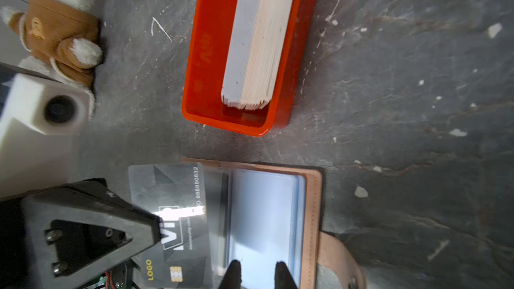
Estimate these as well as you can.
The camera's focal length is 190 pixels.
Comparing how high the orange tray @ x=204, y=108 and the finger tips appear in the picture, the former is higher.
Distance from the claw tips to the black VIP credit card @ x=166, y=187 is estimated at 78 millimetres.
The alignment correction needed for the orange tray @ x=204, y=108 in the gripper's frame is 48 millimetres left and 49 millimetres up.
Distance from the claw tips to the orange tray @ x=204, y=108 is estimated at 137 millimetres.
